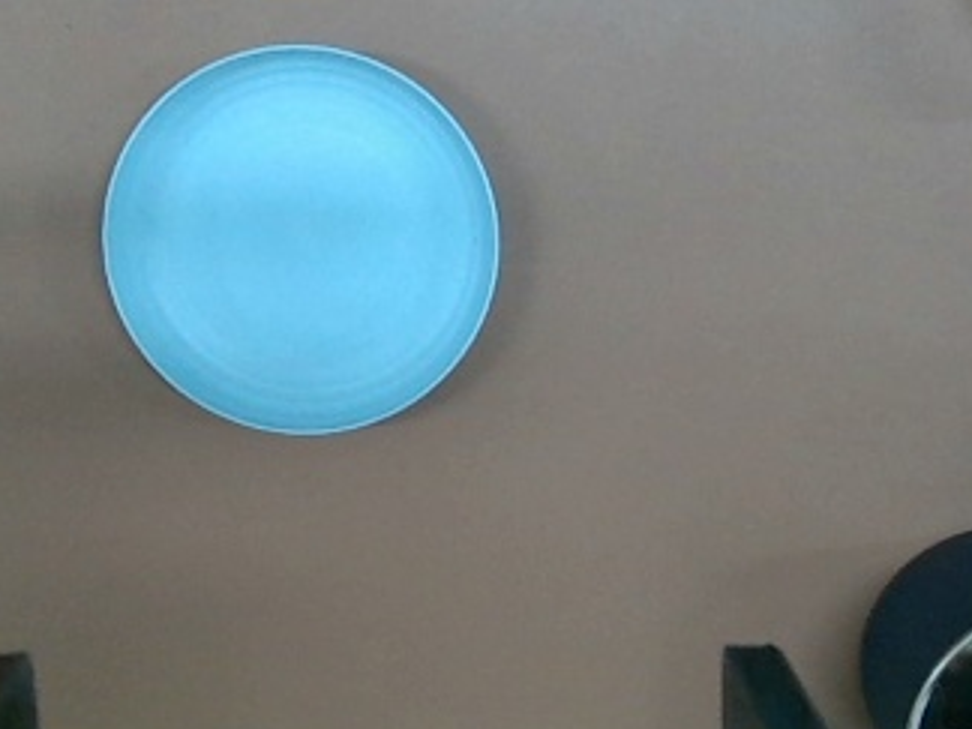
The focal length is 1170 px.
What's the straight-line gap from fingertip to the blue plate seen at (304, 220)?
0.45 metres from the fingertips.

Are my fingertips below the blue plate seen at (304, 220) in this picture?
Yes.

